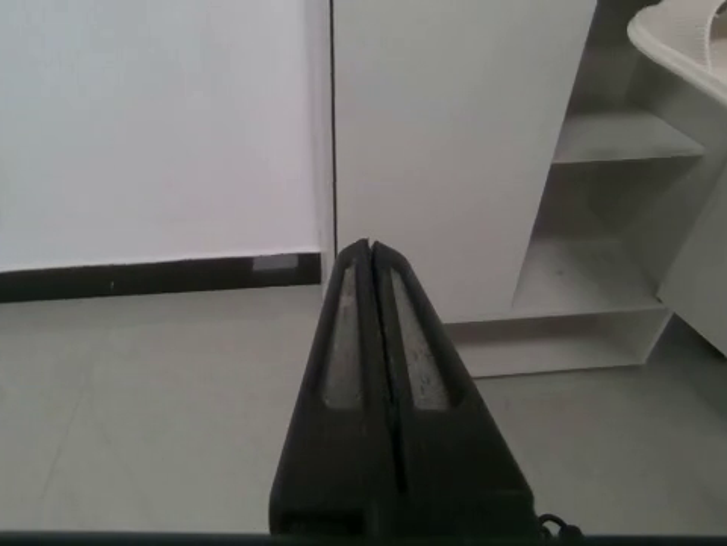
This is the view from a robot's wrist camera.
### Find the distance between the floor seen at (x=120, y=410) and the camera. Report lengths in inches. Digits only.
25.1

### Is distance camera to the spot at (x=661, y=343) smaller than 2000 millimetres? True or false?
True

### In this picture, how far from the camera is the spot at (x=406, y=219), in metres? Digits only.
0.515

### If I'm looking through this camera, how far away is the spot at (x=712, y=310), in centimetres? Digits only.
60.2

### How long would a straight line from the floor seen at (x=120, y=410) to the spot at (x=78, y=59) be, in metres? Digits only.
0.453

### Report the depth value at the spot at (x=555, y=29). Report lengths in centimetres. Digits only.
42.4

